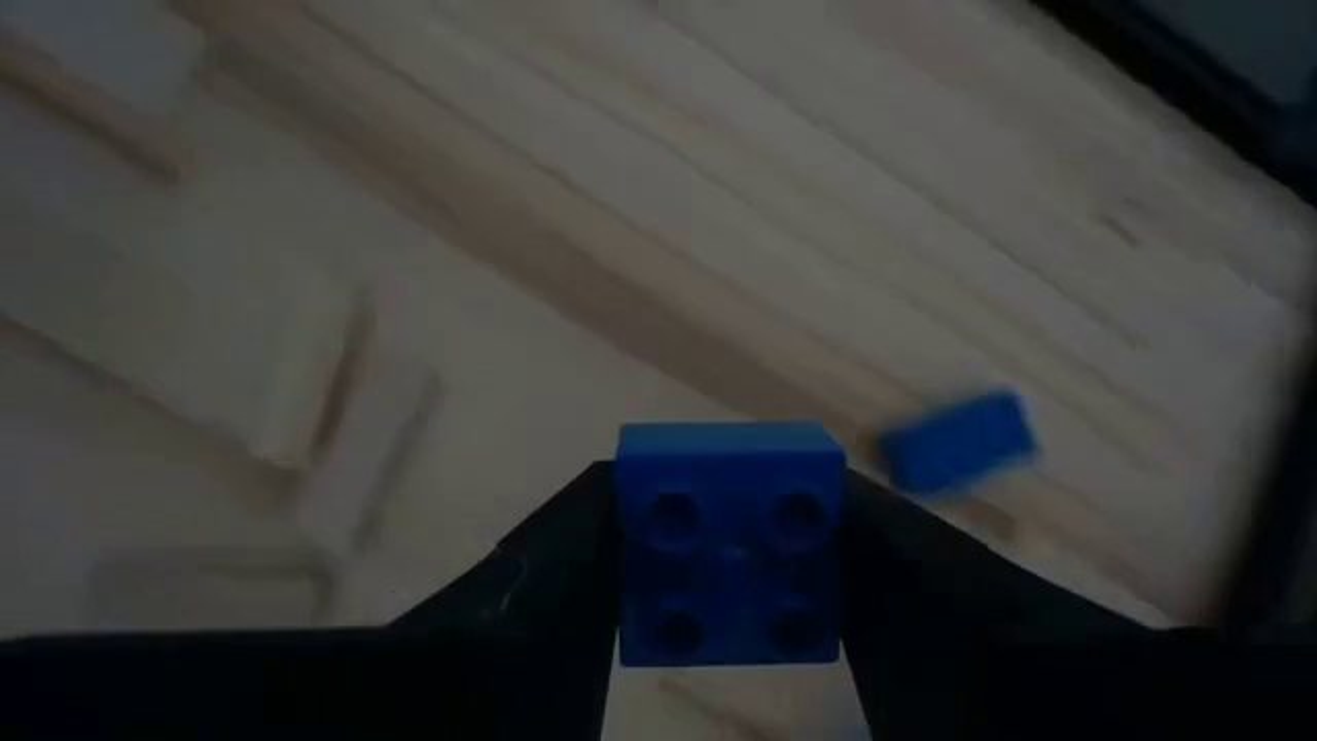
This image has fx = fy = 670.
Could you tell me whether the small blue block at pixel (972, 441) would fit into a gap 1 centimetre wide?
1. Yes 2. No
2. No

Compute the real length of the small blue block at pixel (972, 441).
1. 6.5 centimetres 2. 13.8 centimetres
1. 6.5 centimetres

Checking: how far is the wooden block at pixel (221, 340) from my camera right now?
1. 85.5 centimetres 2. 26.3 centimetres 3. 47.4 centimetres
2. 26.3 centimetres

